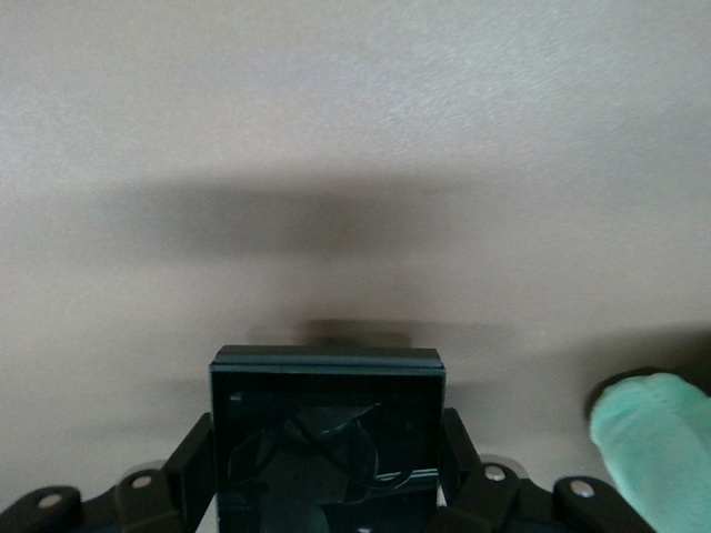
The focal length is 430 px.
The surface at column 619, row 204 is farther from the camera than the surface at column 517, row 478 by 34 millimeters.
Between the surface at column 480, row 335 and the phone near column 327, row 445, the one lying at greater depth is the surface at column 480, row 335.
Measured in 3D, the distance from the surface at column 138, row 393 to the phone near column 327, row 445 is 90 millimeters.
Of the surface at column 309, row 404 and the surface at column 138, row 393, the one in front from the camera's view is the surface at column 309, row 404.
The surface at column 596, row 381 sits 159 millimeters from the camera.
The estimated depth of the surface at column 473, row 60 from the camera is 133 millimeters.
Measured in 3D, the distance from the surface at column 480, row 335 to the surface at column 517, row 478 is 58 millimeters.
